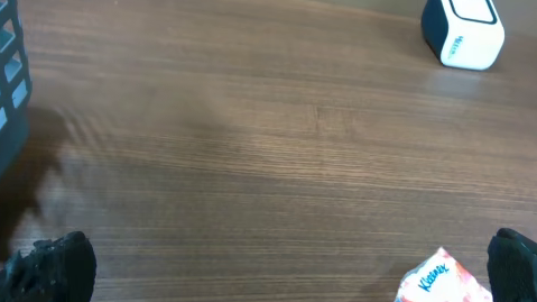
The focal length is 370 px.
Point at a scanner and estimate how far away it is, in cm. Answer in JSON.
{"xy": [464, 23], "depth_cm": 49.2}
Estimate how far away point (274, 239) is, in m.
0.264
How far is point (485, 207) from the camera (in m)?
0.330
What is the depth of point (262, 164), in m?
0.316
